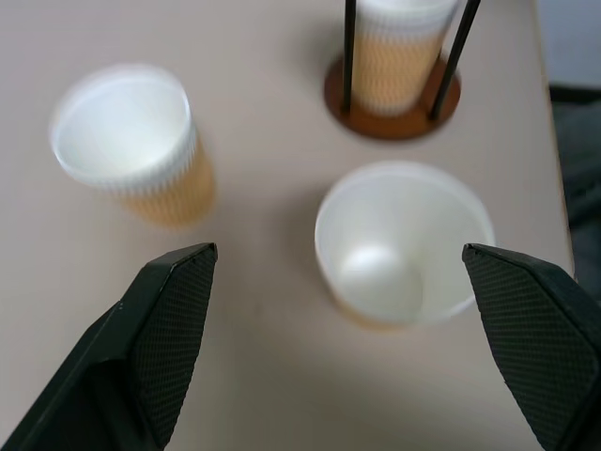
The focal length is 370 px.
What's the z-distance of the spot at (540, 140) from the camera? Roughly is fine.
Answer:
I'd estimate 10 in.
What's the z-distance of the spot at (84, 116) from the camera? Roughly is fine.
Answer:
I'd estimate 8 in.
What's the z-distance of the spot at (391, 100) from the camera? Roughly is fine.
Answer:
I'd estimate 10 in.
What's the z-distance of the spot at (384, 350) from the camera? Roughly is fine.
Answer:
I'd estimate 8 in.
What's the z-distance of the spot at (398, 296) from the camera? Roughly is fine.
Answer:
I'd estimate 9 in.
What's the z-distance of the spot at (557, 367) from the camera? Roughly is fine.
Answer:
I'd estimate 3 in.
